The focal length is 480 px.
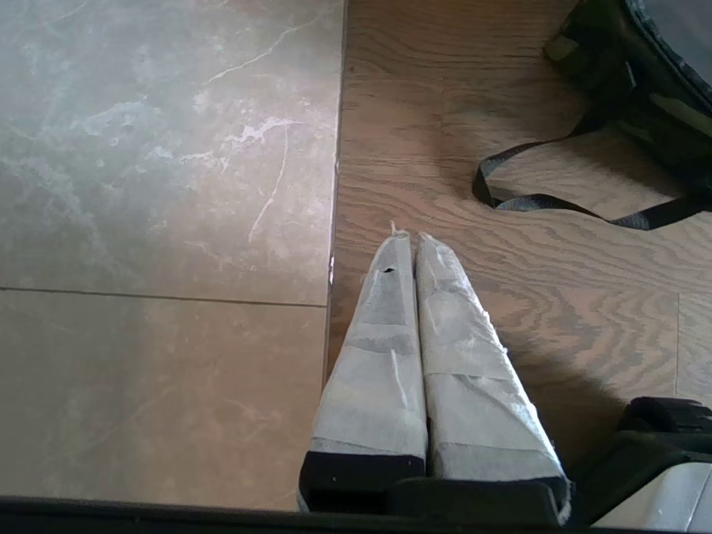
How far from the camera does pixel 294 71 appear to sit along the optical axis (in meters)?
0.624

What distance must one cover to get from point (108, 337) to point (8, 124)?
0.305m

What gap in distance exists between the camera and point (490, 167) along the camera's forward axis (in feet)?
1.969

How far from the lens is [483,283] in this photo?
602mm

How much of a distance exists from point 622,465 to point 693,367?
306 millimetres

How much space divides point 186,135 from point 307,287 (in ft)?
0.819

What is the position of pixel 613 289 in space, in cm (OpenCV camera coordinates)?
(32.9, 2.9, 59.6)

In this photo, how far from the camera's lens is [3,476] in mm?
608

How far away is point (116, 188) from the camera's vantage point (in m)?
0.616

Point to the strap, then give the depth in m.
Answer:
(558, 204), 0.591 m

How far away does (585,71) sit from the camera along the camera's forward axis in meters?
0.555

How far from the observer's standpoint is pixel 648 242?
59.7cm

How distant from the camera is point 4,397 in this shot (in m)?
0.614

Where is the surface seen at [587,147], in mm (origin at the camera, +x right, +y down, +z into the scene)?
(298, -153, 605)

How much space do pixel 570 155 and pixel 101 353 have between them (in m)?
0.645
